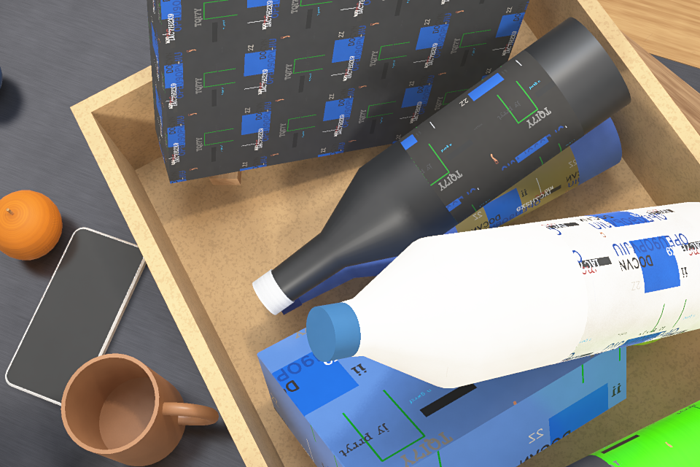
### Say the depth of the mug at (125, 410).
(a) 41.1 cm (b) 82.1 cm
b

### Which one is more in the foreground, the phone at (76, 313) or the bottle at (460, 158)?
(a) the phone (b) the bottle
b

### Tell me the distance from the viewpoint to point (77, 295).
(a) 85.4 cm (b) 120.2 cm
a

### How far does point (309, 400) lie from the point of view of this shot?
(a) 67.9 cm (b) 134.8 cm (c) 34.3 cm (d) 17.3 cm
a

### Checking: how far is the phone at (76, 313) from the mug at (125, 410)?
(a) 41.3 cm (b) 9.6 cm (c) 19.9 cm (d) 4.6 cm
b

### From where this photo was taken, how far away is point (699, 346)?
(a) 140.0 cm (b) 79.4 cm
b

### What is the Euclidean distance between point (220, 370) and the bottle at (460, 158)?
(a) 15.5 cm (b) 22.7 cm
b

